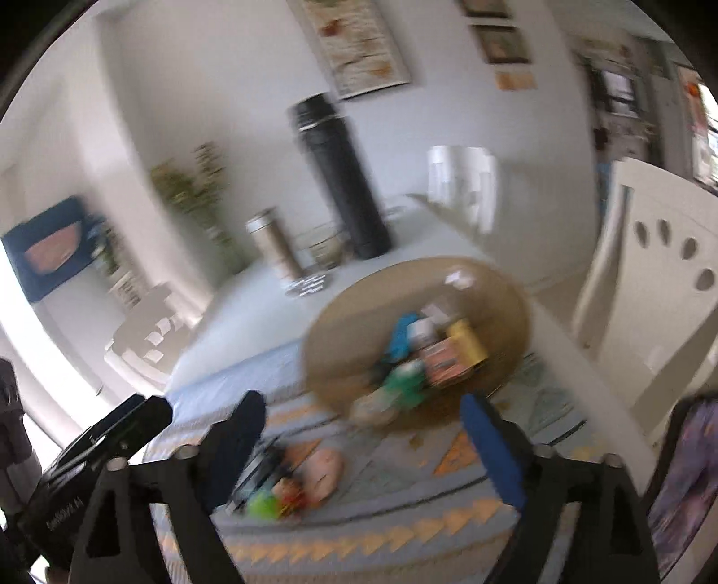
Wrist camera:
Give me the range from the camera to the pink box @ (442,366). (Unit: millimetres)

300 mm

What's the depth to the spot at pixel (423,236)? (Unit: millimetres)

633 mm

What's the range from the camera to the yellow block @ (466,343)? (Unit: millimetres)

314 mm

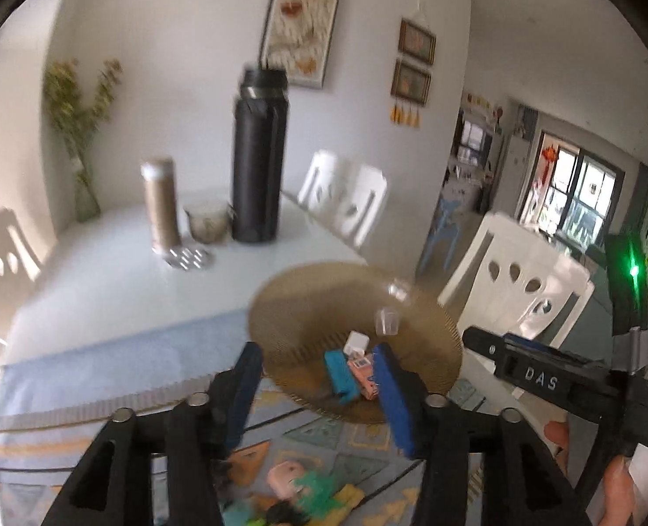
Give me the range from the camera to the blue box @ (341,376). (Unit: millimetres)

289 mm

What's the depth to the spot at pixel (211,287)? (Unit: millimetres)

437 mm

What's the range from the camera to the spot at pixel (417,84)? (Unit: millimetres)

1073 mm

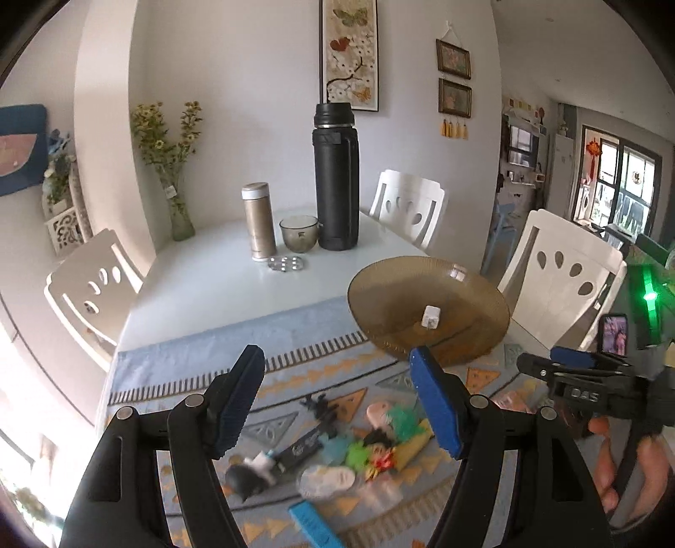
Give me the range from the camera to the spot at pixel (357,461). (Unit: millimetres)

218 mm

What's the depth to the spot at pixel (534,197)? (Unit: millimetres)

3487 mm

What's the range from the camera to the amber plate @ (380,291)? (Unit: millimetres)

468 mm

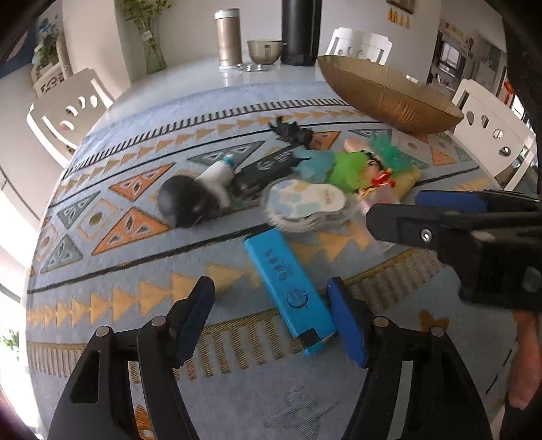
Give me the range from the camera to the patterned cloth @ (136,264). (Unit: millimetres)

131 mm

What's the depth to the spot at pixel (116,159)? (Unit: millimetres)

211 mm

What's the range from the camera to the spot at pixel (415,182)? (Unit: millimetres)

172 mm

